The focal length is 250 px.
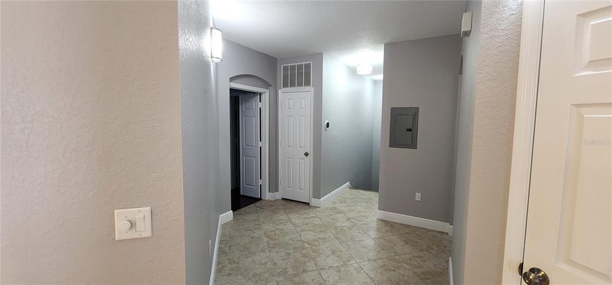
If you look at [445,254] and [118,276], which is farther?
[445,254]

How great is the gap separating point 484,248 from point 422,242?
6.55ft

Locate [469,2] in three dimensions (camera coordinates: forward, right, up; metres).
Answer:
(1.99, 1.32, 1.13)

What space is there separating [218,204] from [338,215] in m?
1.83

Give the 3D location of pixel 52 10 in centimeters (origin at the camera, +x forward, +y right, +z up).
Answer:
(81, -83, 43)

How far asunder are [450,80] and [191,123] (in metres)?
3.18

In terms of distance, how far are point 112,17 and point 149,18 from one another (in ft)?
0.37

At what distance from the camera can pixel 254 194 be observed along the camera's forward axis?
464cm

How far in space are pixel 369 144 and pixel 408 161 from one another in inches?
122

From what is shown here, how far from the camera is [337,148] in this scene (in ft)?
15.7

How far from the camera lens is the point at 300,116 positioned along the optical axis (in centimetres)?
433

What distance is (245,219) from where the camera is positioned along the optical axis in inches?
145

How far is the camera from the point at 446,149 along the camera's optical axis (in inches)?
128

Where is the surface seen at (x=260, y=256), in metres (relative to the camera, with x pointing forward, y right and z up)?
(2.69, -0.49, -1.25)

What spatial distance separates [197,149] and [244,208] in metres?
2.93

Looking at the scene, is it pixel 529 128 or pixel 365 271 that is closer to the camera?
pixel 529 128

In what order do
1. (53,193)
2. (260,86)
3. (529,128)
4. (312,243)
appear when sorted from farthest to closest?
(260,86), (312,243), (529,128), (53,193)

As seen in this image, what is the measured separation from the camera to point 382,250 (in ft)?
9.37

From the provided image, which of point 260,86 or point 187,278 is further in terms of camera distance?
point 260,86

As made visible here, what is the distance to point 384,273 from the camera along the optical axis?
242 cm

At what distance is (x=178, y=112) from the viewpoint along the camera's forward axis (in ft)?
3.09

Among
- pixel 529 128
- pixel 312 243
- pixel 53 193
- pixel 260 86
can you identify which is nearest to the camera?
pixel 53 193

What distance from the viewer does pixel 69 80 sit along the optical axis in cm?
82
